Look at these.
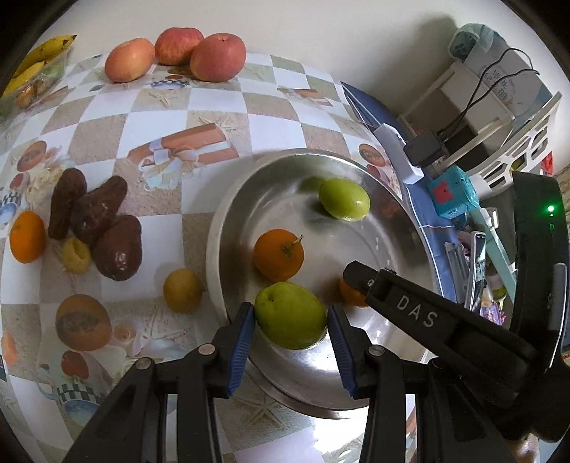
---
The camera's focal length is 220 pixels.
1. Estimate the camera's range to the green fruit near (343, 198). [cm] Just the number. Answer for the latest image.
18.7
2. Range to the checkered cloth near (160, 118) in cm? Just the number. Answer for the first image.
16.0
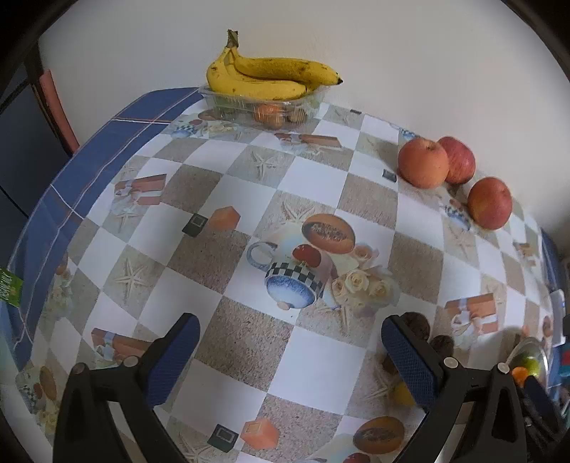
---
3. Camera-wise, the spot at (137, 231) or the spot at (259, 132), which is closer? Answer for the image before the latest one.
spot at (137, 231)
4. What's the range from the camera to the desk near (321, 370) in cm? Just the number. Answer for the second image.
15.5
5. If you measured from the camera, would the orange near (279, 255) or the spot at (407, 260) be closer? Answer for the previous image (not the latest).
orange near (279, 255)
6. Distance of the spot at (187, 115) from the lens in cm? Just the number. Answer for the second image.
30.7
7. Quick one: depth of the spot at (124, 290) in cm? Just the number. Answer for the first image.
11.5
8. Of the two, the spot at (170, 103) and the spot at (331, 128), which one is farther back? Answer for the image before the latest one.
spot at (331, 128)
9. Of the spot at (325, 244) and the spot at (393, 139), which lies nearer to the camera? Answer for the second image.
spot at (325, 244)
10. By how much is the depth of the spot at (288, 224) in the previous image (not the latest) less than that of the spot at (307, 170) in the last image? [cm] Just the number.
5.5
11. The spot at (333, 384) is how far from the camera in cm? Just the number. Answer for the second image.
15.0
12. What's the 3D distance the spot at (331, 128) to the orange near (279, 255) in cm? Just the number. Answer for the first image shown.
21.1
